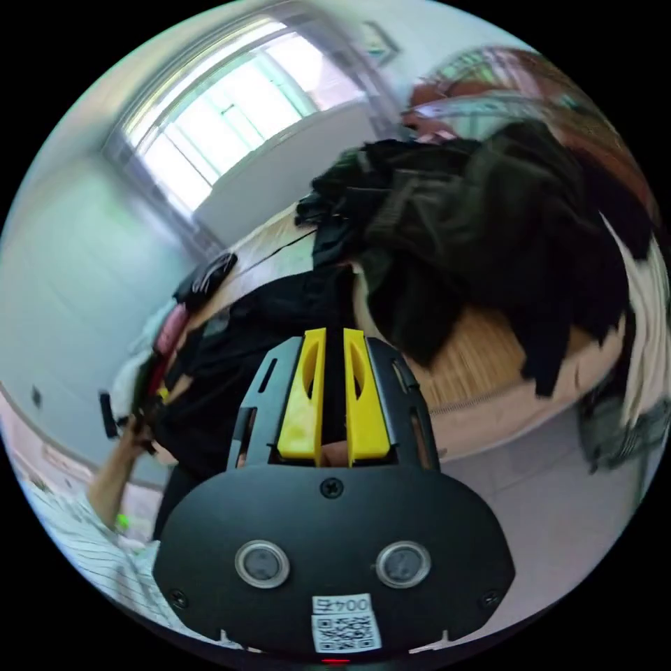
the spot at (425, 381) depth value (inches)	11
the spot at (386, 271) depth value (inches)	14
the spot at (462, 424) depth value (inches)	9
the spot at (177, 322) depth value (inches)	40
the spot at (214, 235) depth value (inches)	91
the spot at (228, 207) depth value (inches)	80
